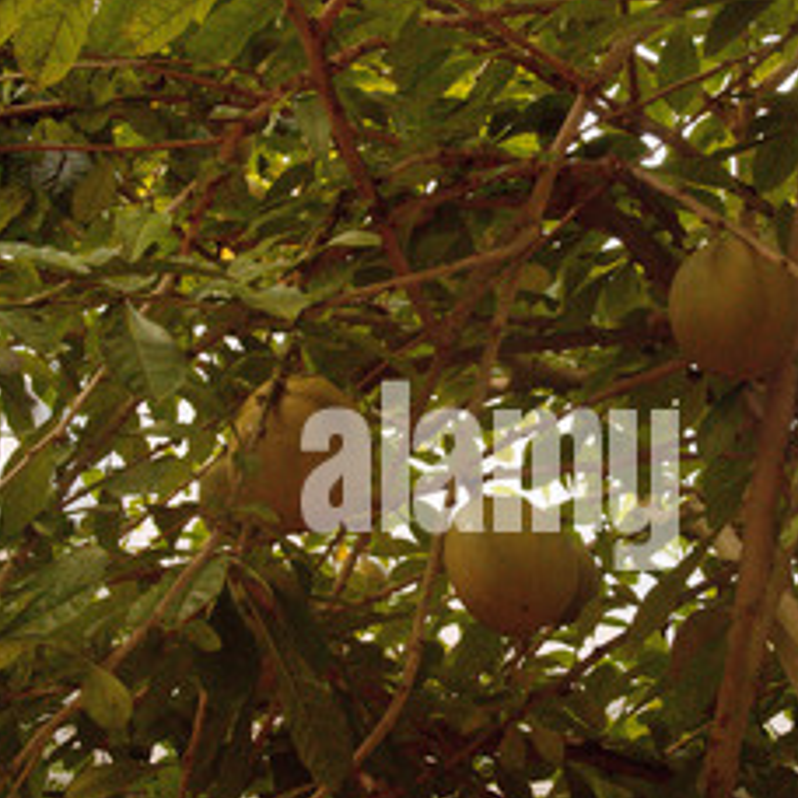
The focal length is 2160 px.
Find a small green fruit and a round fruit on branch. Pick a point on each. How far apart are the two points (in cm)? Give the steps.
Small green fruit: at (271, 453), depth ≈ 136.4 cm
Round fruit on branch: at (516, 568), depth ≈ 141.7 cm
Gap in the image plane ≈ 17.2 cm
Depth gap = 141.7 − 136.4 = 5.3 cm
Distance = √(gap in the image plane² + depth gap²) = √(17.2² + 5.3²) = 18.0 cm
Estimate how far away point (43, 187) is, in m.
1.559
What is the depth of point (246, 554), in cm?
130.9
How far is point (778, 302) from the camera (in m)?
1.370
